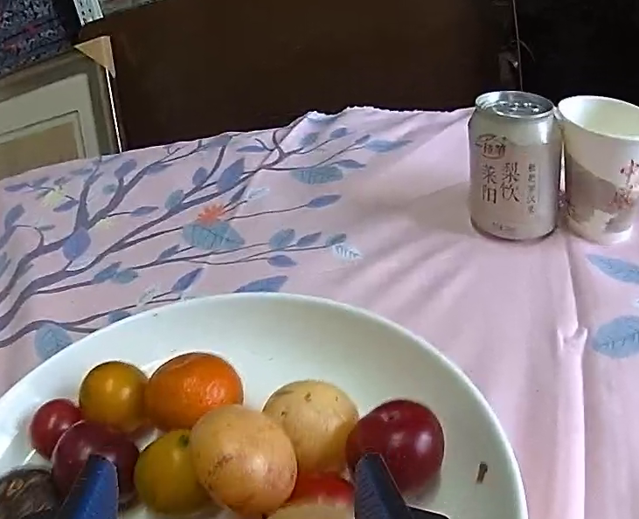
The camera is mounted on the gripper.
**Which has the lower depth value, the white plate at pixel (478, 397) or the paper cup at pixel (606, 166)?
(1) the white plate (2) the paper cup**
1

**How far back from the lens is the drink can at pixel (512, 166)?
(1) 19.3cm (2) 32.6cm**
2

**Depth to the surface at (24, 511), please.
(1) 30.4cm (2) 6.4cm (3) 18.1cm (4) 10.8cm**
3

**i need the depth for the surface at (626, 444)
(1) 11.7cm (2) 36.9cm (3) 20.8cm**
3

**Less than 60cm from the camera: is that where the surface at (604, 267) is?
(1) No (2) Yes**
2

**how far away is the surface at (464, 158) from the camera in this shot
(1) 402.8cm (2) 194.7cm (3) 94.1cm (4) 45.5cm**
4

